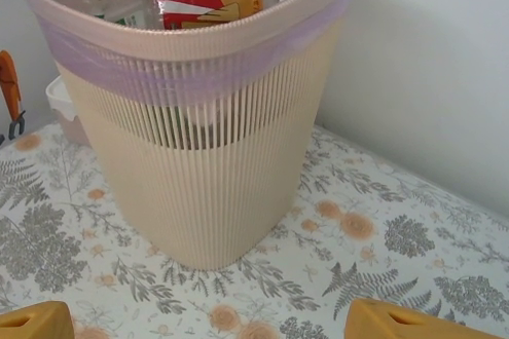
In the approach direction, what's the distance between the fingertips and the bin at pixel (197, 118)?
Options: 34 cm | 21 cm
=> 21 cm
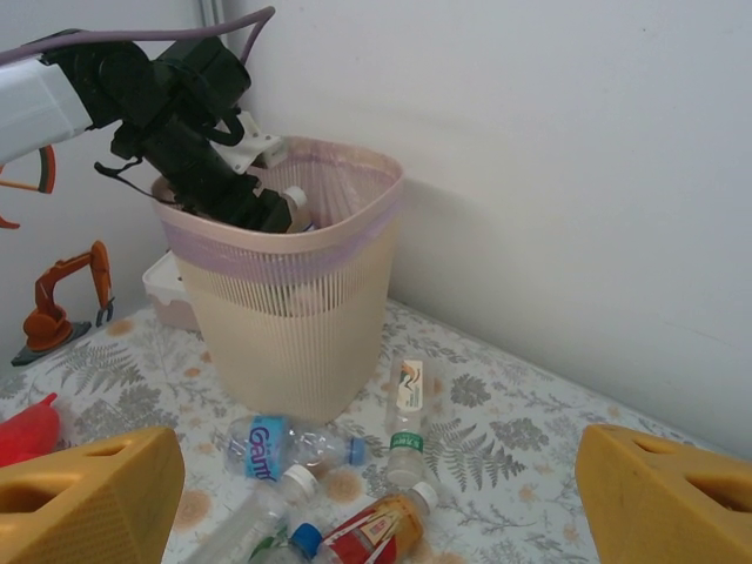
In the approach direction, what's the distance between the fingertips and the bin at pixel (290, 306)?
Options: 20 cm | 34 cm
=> 34 cm
